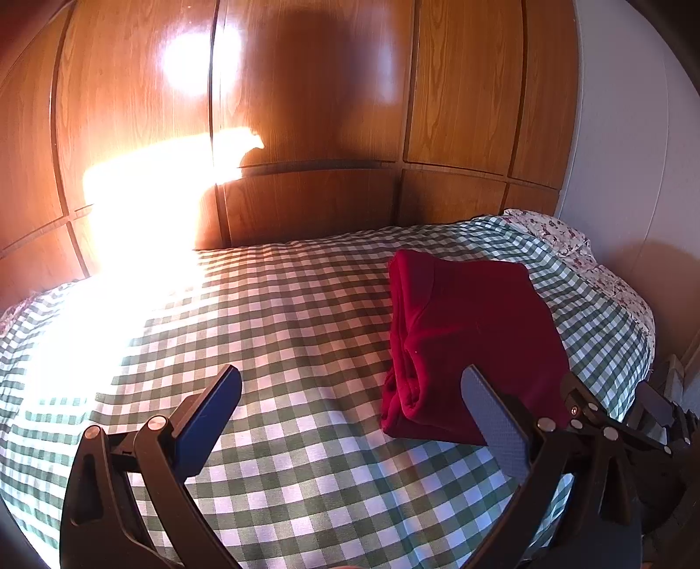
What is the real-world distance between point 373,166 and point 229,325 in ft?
1.313

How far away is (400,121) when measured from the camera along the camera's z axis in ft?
1.460

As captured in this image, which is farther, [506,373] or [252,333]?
[252,333]

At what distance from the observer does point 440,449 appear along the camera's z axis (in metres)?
0.203

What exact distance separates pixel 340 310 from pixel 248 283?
0.151 m

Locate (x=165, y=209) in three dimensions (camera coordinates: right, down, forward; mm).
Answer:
(-350, -163, 414)

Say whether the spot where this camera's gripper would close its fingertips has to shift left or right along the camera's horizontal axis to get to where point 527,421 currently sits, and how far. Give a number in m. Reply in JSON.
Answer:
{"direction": "right", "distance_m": 0.055}

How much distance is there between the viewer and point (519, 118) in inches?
19.74

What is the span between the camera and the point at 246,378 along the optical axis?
25.9 cm

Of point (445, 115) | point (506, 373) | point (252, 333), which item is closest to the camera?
point (506, 373)

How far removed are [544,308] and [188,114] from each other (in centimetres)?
61.5

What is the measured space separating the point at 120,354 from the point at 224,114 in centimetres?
40.7

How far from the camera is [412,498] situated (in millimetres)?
168

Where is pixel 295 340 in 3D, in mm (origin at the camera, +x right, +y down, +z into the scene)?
(-60, 53, 302)

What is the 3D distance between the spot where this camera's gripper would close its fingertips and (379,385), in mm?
143

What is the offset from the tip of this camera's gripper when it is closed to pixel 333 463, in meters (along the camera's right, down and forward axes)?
(-0.011, 0.103, 0.059)

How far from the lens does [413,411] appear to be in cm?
17.5

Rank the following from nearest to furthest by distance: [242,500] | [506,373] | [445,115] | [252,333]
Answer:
[242,500]
[506,373]
[252,333]
[445,115]

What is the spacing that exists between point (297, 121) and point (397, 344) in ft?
1.326

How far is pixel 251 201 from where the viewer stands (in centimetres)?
47.2

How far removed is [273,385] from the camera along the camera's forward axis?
0.826ft

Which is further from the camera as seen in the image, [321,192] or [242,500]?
[321,192]

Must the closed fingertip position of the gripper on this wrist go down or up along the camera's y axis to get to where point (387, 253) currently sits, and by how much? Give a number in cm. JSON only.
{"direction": "up", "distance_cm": 10.7}

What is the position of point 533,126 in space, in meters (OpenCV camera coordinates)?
(0.542, -0.492, 0.528)

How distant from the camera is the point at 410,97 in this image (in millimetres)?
415

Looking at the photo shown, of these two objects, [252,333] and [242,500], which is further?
[252,333]

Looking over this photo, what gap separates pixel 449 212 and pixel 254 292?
498 mm
